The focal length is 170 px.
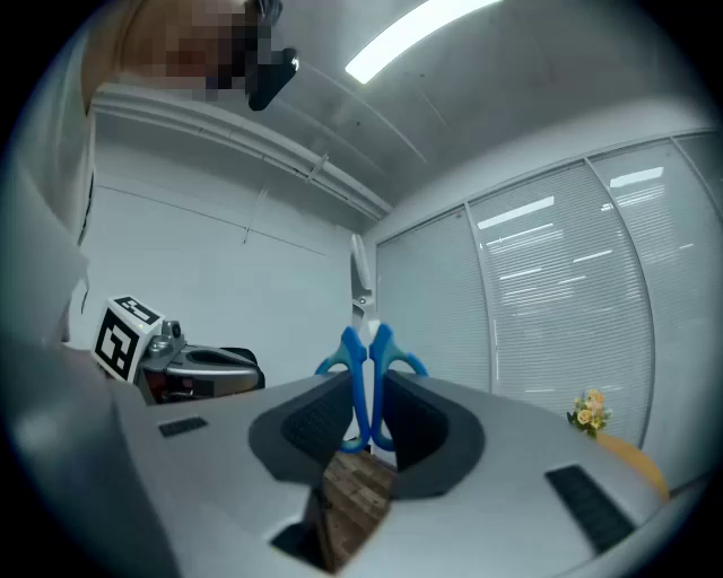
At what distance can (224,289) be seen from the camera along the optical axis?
114.9cm

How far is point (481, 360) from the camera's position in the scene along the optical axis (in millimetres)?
978

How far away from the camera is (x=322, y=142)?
173.3cm

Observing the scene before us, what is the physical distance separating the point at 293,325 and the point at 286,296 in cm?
27.5

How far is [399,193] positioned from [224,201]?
1891mm

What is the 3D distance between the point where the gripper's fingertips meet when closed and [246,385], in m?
0.142

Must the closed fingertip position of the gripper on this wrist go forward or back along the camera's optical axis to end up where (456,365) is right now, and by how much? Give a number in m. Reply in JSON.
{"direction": "forward", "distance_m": 0.994}

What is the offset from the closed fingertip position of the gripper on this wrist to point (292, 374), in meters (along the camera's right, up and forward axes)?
(-0.631, -0.720, 1.240)

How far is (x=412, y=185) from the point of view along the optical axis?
1756 millimetres

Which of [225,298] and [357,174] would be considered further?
[357,174]

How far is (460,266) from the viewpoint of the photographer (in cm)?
124.3

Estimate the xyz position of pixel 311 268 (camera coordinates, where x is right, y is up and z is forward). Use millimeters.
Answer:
(-544, 194, 1702)

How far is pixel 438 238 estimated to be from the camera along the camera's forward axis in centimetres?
143.5

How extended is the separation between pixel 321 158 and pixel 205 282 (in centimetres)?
144.3

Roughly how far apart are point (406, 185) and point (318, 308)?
1.735m

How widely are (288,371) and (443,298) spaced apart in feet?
4.783

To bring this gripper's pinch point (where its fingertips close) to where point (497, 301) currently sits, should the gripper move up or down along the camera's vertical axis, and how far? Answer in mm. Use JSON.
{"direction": "down", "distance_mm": 49}

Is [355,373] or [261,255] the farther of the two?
[261,255]

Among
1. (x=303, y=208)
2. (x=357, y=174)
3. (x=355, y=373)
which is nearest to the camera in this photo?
(x=355, y=373)

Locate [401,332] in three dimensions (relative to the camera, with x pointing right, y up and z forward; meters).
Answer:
(0.348, -0.424, 1.535)

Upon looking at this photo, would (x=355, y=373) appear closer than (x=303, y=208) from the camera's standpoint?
Yes

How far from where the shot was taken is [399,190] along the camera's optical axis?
1908mm

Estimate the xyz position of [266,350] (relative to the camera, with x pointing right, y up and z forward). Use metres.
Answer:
(-0.820, -0.532, 1.262)

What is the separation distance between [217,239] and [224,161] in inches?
37.05

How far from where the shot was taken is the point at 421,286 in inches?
58.20

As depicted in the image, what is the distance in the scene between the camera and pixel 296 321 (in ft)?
4.889

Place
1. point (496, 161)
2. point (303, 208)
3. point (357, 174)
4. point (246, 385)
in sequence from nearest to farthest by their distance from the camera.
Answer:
point (246, 385)
point (496, 161)
point (303, 208)
point (357, 174)
